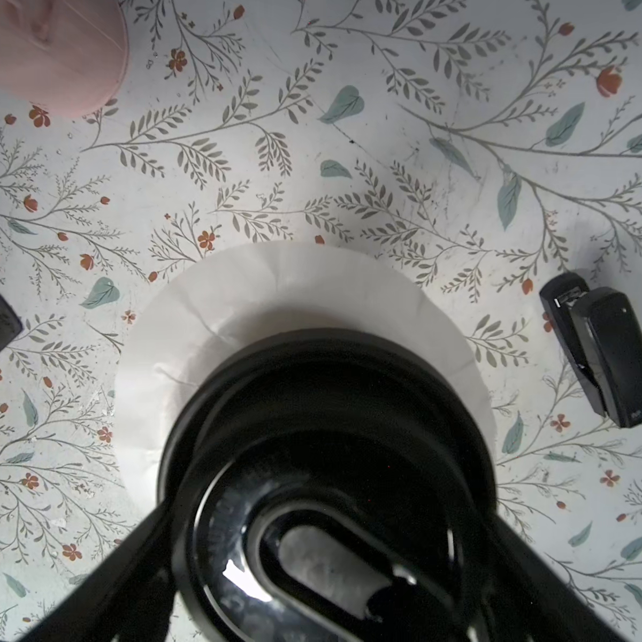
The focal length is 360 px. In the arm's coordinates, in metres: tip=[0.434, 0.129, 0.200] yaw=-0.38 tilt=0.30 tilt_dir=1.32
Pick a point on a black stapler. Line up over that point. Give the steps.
Black stapler: pixel (594, 322)
Spot straight below the gripper: (329, 520)
Error right in the image ~ 0.159 m
Error up in the image ~ 0.026 m
Image right, in the arm's axes = (cos(yaw), sin(yaw)) = (cos(-0.38), sin(-0.38)) = (0.929, -0.371)
Image up, in the arm's axes = (-sin(yaw), cos(yaw)) = (0.371, 0.929)
Move = error right * image right + error up * image up = 0.159 * (0.929, -0.371) + 0.026 * (0.371, 0.929) = (0.157, -0.035) m
Target = tip + move = (0.434, 0.129) + (0.157, -0.035) = (0.591, 0.094) m
Length of the move = sqrt(0.157**2 + (-0.035)**2) = 0.161 m
Already lined up (within 0.02 m)? 0.161 >= 0.02, so no
